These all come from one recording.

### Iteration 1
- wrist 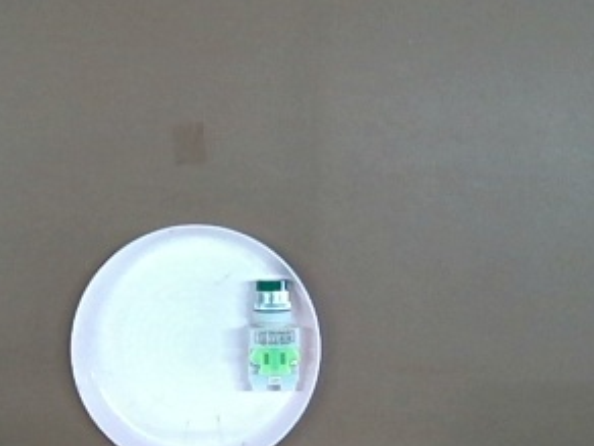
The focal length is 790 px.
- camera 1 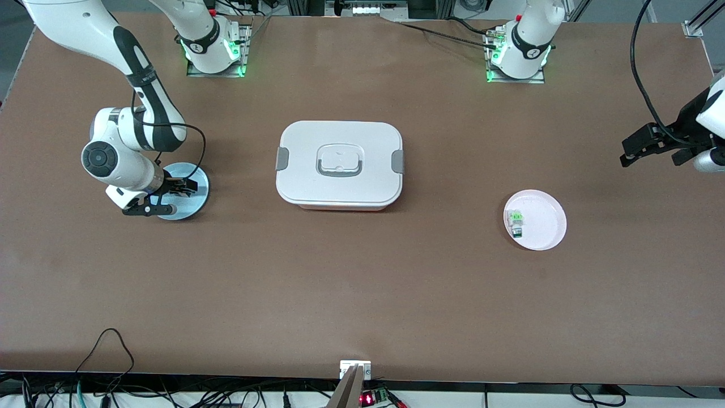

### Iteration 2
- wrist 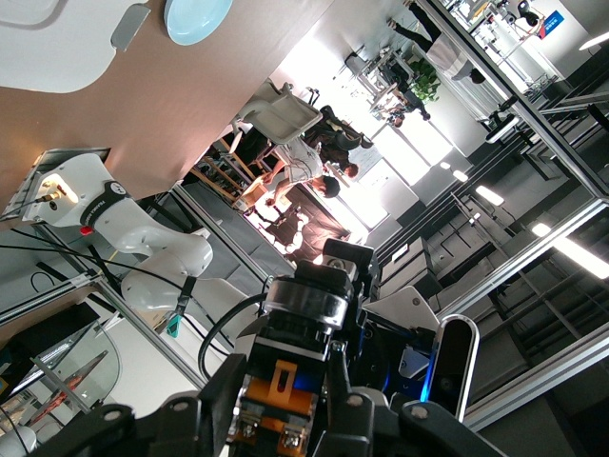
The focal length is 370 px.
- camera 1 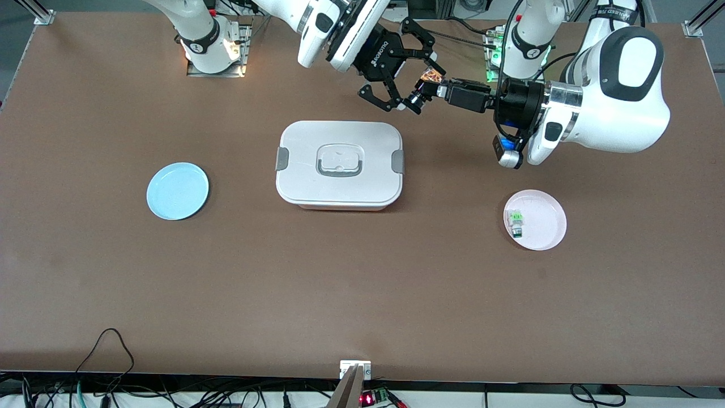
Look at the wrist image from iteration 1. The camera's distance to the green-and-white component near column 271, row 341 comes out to 22 inches.
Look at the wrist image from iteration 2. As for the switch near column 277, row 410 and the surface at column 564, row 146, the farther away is the surface at column 564, row 146.
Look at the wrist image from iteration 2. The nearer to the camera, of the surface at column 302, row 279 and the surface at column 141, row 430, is the surface at column 141, row 430.
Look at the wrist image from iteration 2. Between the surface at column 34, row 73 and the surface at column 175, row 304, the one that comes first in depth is the surface at column 34, row 73.
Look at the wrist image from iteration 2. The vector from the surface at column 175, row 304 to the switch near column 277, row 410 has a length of 31 inches.
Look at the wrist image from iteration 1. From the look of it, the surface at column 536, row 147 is 25 inches from the camera.
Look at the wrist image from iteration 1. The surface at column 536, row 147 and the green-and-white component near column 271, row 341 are 10 inches apart.
